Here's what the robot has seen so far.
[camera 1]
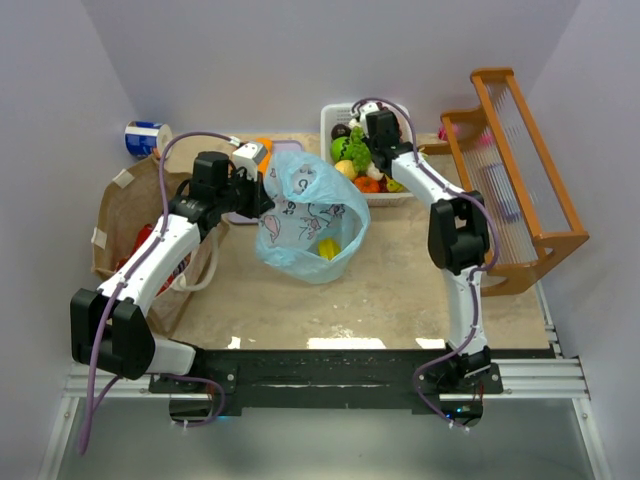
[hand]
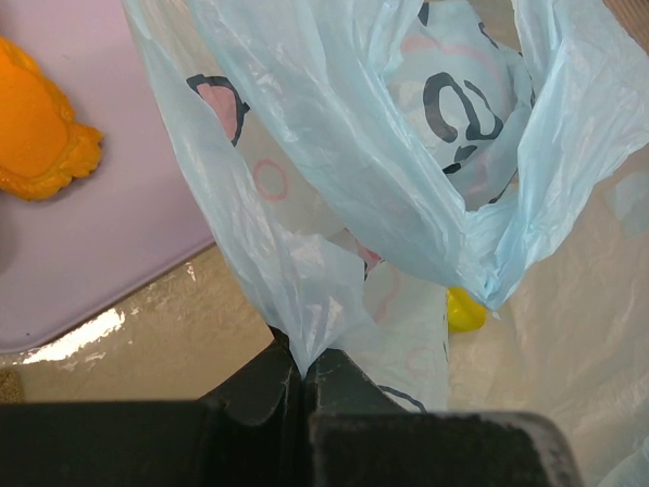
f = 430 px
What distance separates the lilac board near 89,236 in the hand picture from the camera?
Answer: 29.9 cm
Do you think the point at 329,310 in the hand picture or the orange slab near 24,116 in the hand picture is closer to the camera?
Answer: the point at 329,310 in the hand picture
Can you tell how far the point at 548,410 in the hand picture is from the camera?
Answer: 38.3 cm
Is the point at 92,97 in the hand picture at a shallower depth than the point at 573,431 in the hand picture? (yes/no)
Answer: yes
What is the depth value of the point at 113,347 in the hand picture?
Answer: 29.6 cm
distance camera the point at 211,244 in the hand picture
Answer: 32.4 cm
